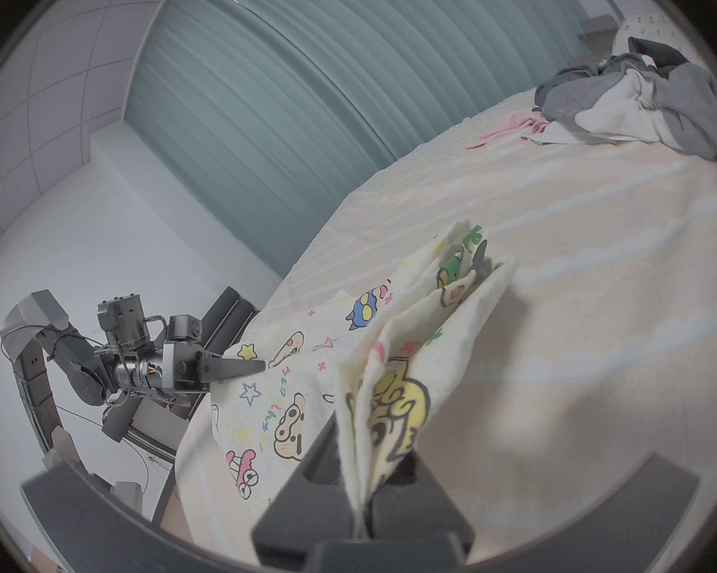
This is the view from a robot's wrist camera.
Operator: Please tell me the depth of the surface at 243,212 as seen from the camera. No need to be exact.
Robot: About 69 inches.
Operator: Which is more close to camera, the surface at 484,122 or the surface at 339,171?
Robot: The surface at 484,122.
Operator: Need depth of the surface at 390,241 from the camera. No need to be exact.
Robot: About 14 inches.
